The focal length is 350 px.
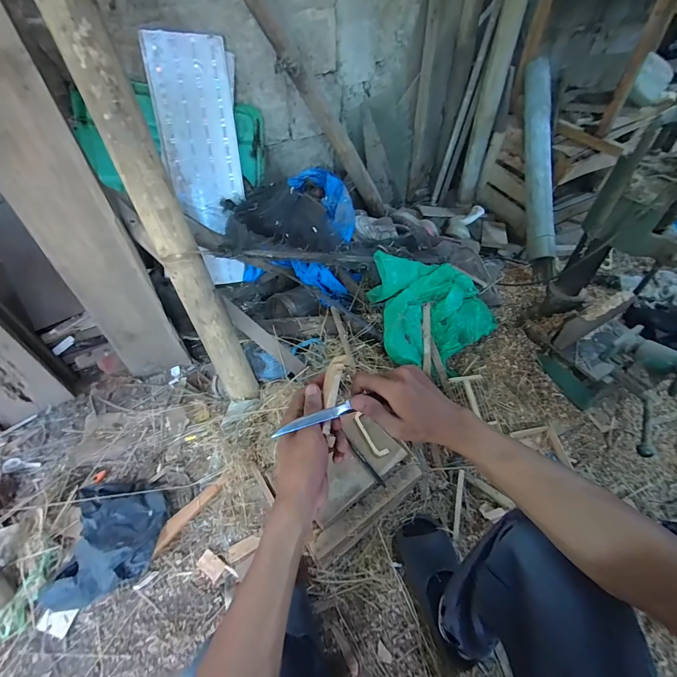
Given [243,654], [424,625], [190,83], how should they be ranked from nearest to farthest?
[243,654]
[424,625]
[190,83]

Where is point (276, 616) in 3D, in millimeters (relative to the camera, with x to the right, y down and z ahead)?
(-51, 226, 281)

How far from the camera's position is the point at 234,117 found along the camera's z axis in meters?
1.070

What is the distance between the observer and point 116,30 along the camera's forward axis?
2.941 ft

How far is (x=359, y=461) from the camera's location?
64.9 cm

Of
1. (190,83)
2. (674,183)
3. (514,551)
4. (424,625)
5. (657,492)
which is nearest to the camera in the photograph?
(514,551)

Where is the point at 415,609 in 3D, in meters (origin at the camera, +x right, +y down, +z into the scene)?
(0.153, 0.536, 0.684)

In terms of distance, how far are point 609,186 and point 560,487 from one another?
0.705 m

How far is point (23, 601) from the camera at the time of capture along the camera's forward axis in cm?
69.2

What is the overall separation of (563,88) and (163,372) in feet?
5.586

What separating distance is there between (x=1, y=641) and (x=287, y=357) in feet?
2.573

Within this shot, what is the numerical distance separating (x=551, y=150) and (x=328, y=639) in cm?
153.1

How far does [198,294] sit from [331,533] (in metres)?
0.564

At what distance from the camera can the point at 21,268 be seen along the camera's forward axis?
3.283 ft

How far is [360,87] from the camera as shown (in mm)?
1287

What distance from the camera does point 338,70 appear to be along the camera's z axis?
121.4 cm

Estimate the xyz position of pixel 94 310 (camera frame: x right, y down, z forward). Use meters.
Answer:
(-0.630, -0.073, 0.893)

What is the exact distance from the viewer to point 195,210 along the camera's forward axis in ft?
3.499

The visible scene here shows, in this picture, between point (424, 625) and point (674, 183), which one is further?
point (424, 625)

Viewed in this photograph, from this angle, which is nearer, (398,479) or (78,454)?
(398,479)

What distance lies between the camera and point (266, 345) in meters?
0.941

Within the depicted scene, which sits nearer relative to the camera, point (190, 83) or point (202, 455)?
point (202, 455)

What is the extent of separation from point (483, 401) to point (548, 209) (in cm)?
69.5
